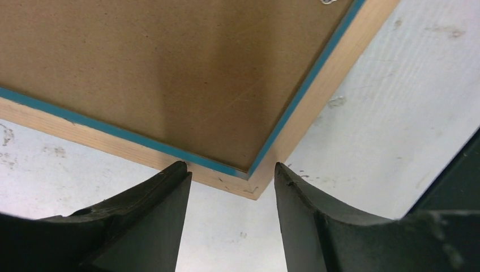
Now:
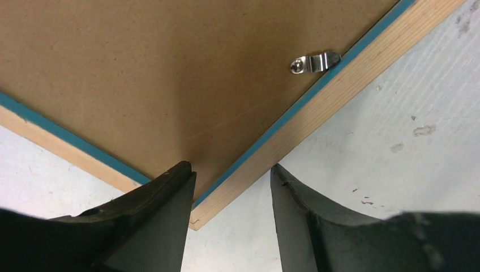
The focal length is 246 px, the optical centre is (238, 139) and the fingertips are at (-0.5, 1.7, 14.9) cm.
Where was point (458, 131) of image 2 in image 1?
[365, 100]
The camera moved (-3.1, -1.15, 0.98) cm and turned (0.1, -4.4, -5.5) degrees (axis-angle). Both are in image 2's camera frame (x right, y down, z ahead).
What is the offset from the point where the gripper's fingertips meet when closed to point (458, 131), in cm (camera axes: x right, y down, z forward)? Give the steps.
Match in image 1: (365, 100)
Lens distortion: small
Corrected for the turn = (365, 100) rotated by (-0.1, 4.4, 5.5) degrees = (393, 113)
Shift in x = 393 - 458 = -65 px
Pixels from centre = 393 - 238 = 155 px
Depth = (focal length * move right - pixels from centre * move ahead) / shift = (246 * (-3.1) - 155 * 0.98) / (-65) = (-762.6 - 151.9) / (-65) = -914.5 / (-65) = 14.1 cm
Right of the camera: about 12.8 cm
Down from the camera: about -0.5 cm
Offset = (right, down, depth) - fingertips = (12.8, -0.5, 14.1) - (-0.5, 1.7, 14.9) = (13.3, -2.2, -0.8) cm
If I closed now, would that point be between the fingertips? no
